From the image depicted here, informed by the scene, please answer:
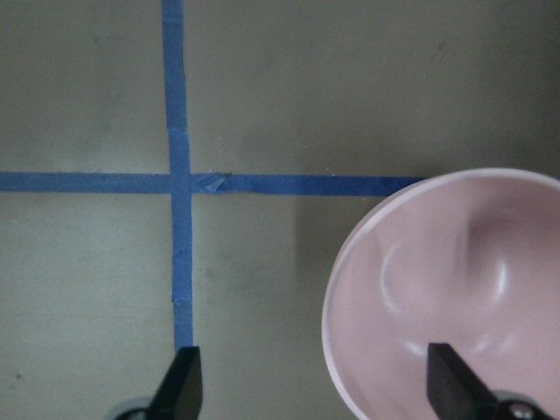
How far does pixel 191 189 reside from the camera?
7.88 inches

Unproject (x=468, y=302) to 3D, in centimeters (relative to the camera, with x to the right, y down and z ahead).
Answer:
(9.5, 4.6, 20.5)

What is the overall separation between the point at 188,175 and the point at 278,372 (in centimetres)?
11.4

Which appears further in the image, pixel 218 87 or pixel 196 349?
pixel 218 87

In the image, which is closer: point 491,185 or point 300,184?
point 491,185

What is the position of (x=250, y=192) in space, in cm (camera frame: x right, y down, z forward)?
(-1.5, -1.0, 20.0)

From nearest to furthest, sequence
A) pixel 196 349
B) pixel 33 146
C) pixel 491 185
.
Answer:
pixel 196 349 → pixel 491 185 → pixel 33 146

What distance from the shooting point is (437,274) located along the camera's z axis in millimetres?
203

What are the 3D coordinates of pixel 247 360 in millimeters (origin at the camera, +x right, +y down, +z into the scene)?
(-18, 79, 216)

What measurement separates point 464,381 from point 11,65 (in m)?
0.228

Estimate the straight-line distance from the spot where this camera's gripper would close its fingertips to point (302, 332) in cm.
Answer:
5.3

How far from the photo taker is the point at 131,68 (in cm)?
19.0

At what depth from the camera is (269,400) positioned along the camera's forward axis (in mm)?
220

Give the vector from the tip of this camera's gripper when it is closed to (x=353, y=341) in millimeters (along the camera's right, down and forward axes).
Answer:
(21, 3, 30)

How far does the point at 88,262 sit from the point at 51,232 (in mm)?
24

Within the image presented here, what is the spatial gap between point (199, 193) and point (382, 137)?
93 mm

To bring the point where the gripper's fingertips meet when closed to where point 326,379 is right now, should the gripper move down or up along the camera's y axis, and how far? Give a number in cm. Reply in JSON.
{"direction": "down", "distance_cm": 3.2}

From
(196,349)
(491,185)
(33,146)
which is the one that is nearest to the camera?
(196,349)

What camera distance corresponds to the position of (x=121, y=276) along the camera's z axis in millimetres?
208

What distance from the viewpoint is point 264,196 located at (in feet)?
0.657

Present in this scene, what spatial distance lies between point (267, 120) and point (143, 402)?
165 millimetres

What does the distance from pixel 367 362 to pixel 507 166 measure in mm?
116

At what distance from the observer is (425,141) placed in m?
0.194

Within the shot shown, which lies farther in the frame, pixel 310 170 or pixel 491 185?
pixel 310 170

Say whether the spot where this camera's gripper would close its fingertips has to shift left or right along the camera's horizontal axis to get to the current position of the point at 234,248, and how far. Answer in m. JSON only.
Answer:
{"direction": "left", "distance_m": 0.036}

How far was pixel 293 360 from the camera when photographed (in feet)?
0.708

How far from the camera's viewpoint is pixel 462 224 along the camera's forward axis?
0.645 ft
